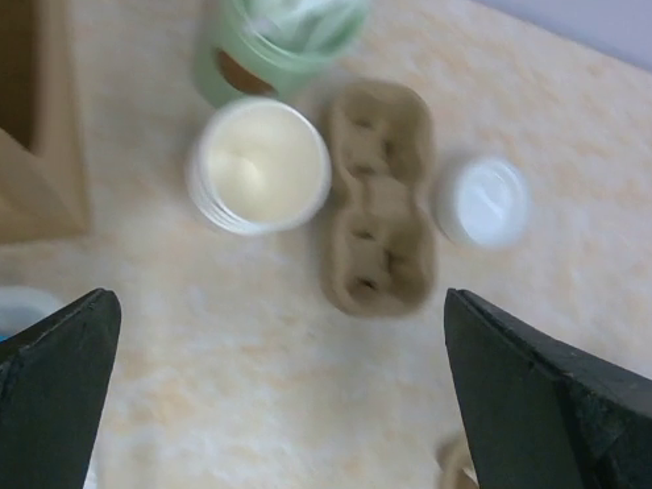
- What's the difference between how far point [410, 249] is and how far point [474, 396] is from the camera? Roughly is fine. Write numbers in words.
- Forty-one centimetres.
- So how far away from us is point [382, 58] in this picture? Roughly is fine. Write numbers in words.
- Sixty-two centimetres.
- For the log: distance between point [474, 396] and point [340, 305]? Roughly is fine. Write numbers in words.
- Thirty-seven centimetres.
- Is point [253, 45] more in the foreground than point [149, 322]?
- Yes.
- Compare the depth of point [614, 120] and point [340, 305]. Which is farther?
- Point [614, 120].
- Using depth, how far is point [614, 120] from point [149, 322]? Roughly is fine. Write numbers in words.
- Sixty-two centimetres.
